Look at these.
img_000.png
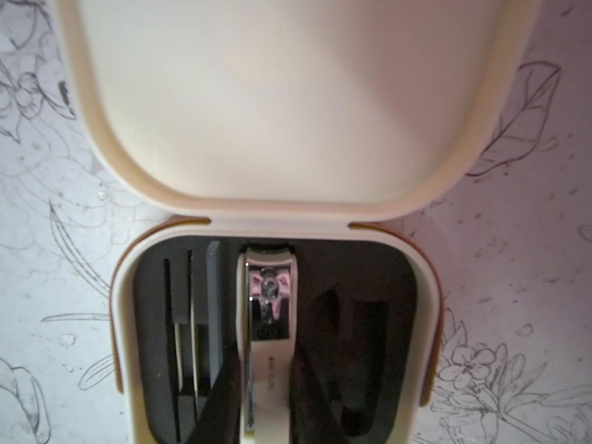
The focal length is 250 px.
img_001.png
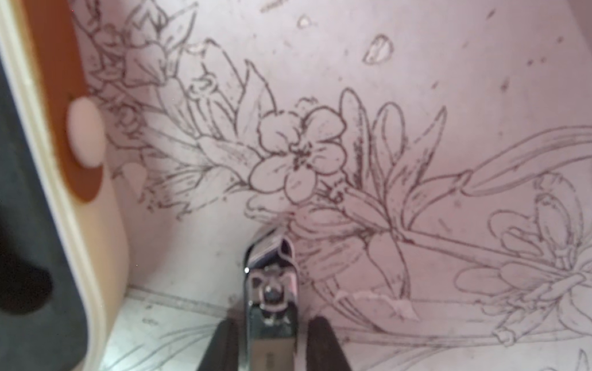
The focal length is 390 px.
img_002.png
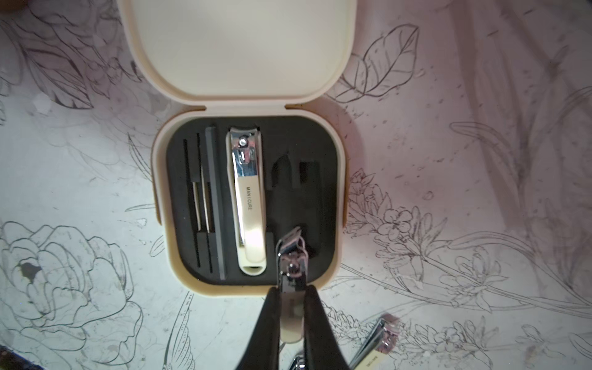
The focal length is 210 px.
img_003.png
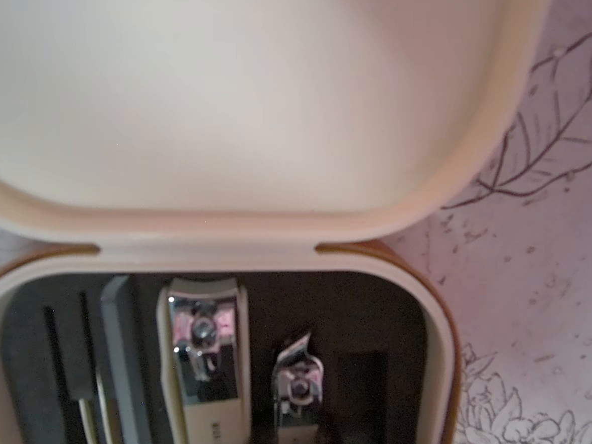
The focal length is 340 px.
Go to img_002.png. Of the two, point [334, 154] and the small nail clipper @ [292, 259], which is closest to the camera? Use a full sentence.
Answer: Comparing point [334, 154] and the small nail clipper @ [292, 259], the smaller distance from the camera belongs to the small nail clipper @ [292, 259].
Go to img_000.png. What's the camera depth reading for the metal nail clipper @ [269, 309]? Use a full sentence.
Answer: The estimated depth of the metal nail clipper @ [269, 309] from the camera is 0.082 m.
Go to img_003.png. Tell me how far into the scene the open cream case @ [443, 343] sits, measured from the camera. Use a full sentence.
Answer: The depth at the open cream case @ [443, 343] is 0.074 m.
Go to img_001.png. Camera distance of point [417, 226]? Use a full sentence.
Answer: Point [417, 226] is at a depth of 0.098 m.
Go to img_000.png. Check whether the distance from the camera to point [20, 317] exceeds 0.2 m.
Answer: no
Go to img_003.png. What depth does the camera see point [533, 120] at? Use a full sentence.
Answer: From where the picture was taken, point [533, 120] is about 0.083 m away.
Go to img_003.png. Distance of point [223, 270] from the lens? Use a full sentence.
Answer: The distance between the camera and point [223, 270] comes out to 0.067 m.
